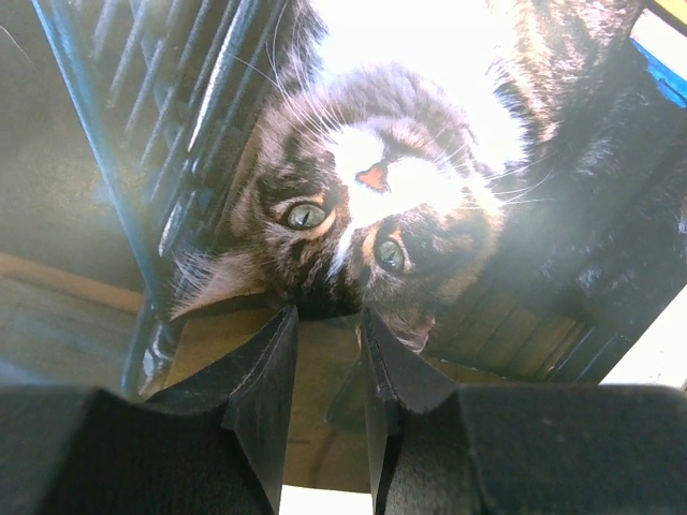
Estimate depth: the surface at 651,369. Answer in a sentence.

I'd estimate 0.220 m.

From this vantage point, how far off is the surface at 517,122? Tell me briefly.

Roughly 0.133 m.

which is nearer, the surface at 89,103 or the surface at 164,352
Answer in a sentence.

It looks like the surface at 89,103 is nearer.

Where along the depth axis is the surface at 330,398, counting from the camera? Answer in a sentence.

It's roughly 0.175 m from the lens.

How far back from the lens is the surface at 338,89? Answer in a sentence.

It's roughly 0.118 m from the lens.

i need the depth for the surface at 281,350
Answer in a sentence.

The depth is 0.108 m.

